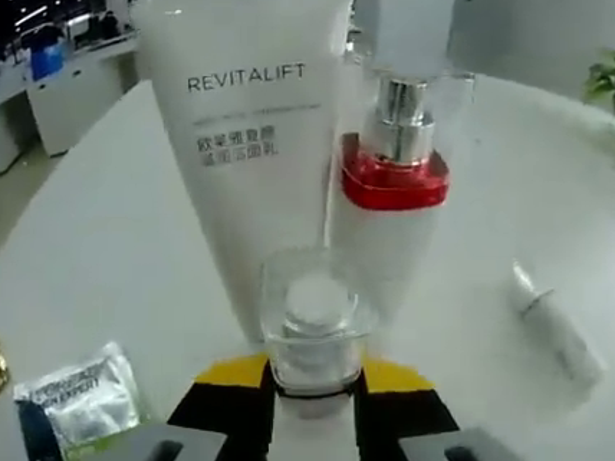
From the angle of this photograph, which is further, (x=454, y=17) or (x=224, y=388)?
(x=454, y=17)

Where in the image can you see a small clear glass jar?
(313,316)

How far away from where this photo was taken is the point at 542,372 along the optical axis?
15.2 centimetres

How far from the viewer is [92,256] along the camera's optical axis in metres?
0.236

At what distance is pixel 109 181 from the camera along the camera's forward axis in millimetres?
328

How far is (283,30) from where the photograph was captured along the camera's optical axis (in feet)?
0.221

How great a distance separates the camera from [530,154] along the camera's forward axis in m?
0.398

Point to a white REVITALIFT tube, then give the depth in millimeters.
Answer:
(253, 119), 80 millimeters

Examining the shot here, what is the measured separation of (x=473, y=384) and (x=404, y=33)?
8.554ft

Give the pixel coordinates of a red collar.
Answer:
(392, 174)

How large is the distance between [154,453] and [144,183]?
33.4cm

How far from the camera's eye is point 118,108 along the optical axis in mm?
551

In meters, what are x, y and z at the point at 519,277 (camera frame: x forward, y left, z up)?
(0.218, -0.185, -0.043)

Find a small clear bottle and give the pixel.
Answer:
(558, 331)

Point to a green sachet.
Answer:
(71,395)

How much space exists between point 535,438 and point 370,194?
0.639 ft

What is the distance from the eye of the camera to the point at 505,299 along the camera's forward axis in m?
0.204

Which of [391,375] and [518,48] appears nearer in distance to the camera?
[391,375]

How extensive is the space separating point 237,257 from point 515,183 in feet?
1.229

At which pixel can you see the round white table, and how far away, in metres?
(117, 263), 0.231 metres

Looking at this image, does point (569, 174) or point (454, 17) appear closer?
point (569, 174)

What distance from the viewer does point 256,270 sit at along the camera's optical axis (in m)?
0.114

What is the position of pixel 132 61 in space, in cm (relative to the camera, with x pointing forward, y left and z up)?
(217.9, 165.4, 156.6)
